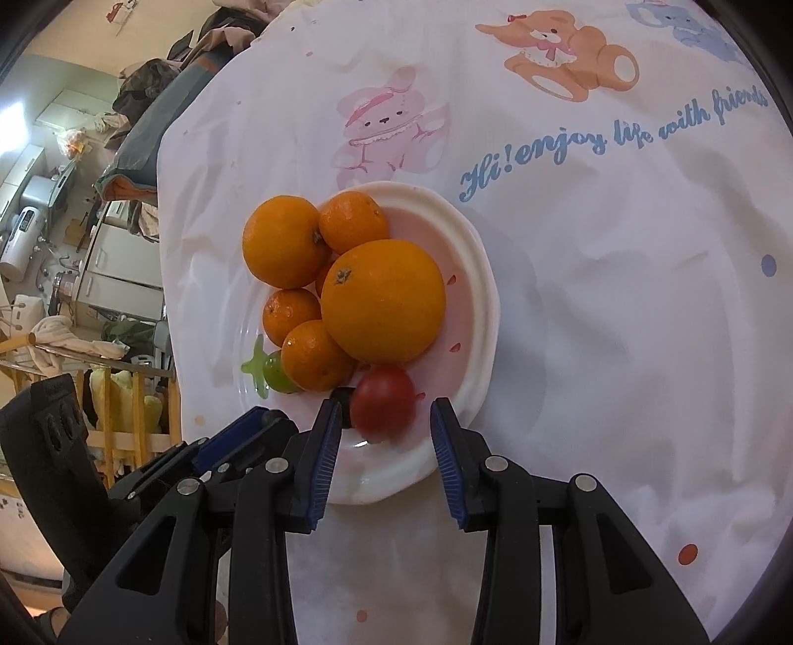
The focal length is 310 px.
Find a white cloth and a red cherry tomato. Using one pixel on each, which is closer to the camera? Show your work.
White cloth: at (640, 249), depth: about 9.4 cm
Red cherry tomato: at (384, 397), depth: about 14.2 cm
Depths: 9.4 < 14.2
Answer: white cloth
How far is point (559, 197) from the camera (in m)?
0.117
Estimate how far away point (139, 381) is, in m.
1.156
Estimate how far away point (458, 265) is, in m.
0.146
